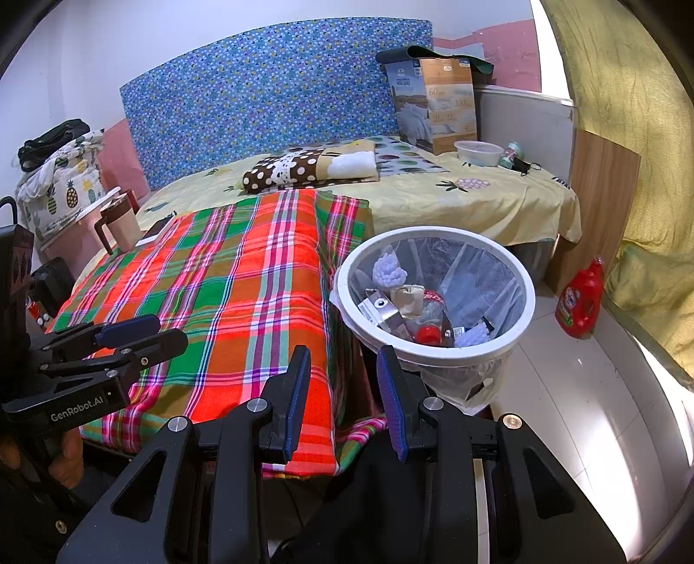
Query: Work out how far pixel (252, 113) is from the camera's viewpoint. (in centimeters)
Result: Roughly 122.4 cm.
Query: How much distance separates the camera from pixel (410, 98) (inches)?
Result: 41.0 in from the camera.
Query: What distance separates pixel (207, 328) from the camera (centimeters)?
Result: The depth is 27.2 cm.
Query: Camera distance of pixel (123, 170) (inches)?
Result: 47.3 in or so.
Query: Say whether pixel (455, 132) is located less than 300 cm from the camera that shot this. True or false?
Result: True
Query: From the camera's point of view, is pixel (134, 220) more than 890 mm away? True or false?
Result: False
